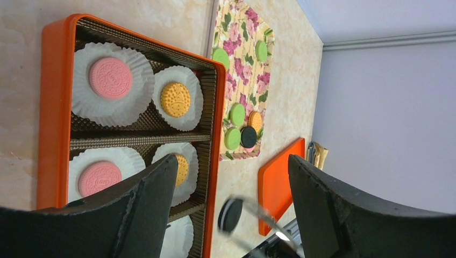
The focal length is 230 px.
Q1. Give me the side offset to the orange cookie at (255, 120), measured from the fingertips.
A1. I need to move sideways to line up with the orange cookie at (255, 120), and the move is 5.2 centimetres right.

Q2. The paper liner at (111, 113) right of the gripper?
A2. No

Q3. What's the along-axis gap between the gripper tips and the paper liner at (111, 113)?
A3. Along where the gripper points, the separation between its tips and the paper liner at (111, 113) is 9.7 centimetres.

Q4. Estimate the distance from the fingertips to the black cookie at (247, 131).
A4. Straight-line range from the fingertips to the black cookie at (247, 131): 33.7 centimetres.

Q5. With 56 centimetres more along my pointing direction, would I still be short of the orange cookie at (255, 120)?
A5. No

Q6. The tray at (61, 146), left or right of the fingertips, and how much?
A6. The left/right displacement of the tray at (61, 146) relative to the tool tip is 13.7 centimetres left.

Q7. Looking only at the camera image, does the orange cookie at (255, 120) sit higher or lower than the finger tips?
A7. The orange cookie at (255, 120) is higher in the camera image.

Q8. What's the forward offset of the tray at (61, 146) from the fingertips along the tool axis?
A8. The axial distance from the jaws to the tray at (61, 146) is 2.6 centimetres.

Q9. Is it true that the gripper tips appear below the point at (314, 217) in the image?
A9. No.

